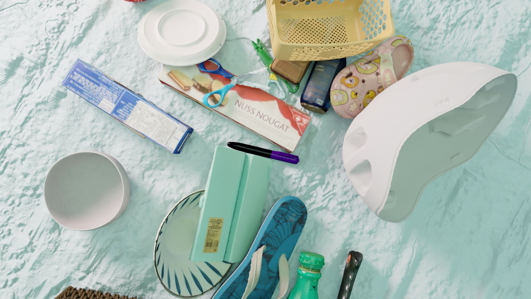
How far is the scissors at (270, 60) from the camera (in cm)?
70.5
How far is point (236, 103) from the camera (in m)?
0.66
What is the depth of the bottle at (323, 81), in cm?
68.7
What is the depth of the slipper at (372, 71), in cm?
66.4
